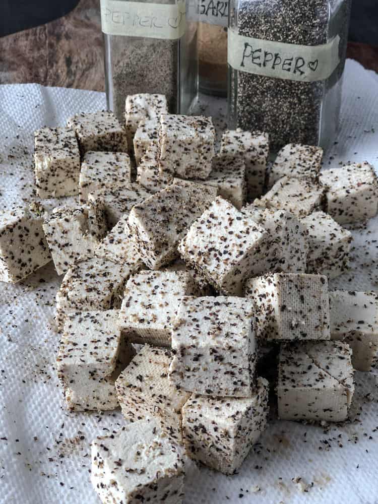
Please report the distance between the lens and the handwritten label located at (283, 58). 38 cm.
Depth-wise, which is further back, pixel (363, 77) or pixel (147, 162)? Pixel (363, 77).
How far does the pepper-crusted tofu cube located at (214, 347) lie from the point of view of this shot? 29 cm.
